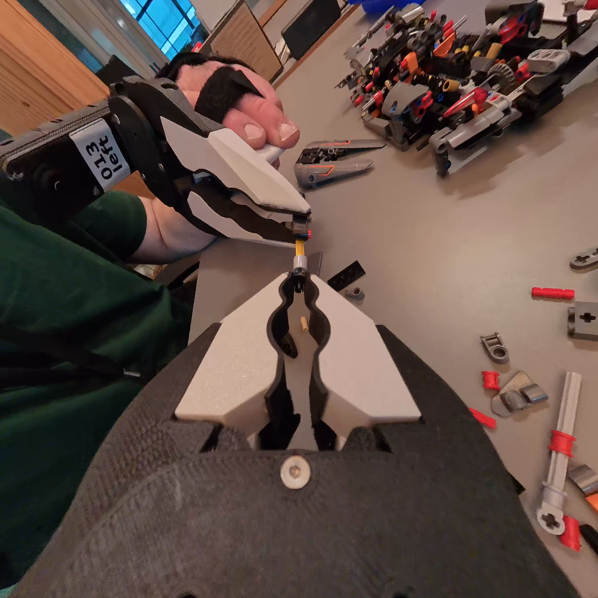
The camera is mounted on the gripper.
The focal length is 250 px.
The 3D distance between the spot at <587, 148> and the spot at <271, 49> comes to 72 centimetres.
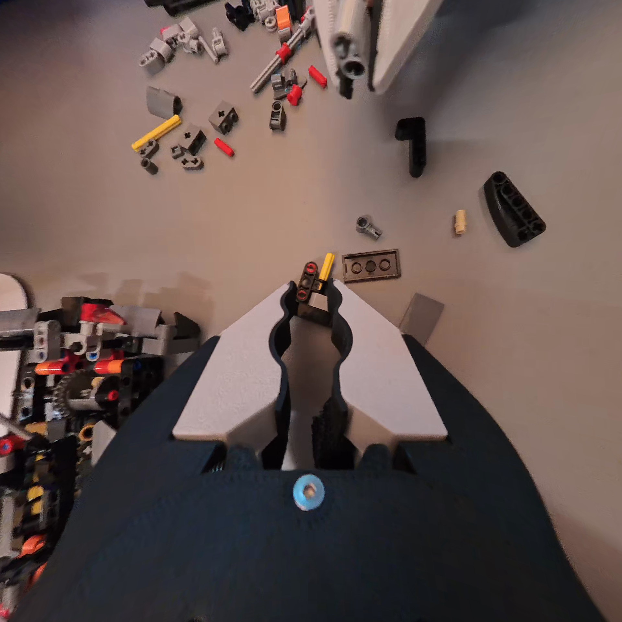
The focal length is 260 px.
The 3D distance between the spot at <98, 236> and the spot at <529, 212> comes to 27 centimetres.
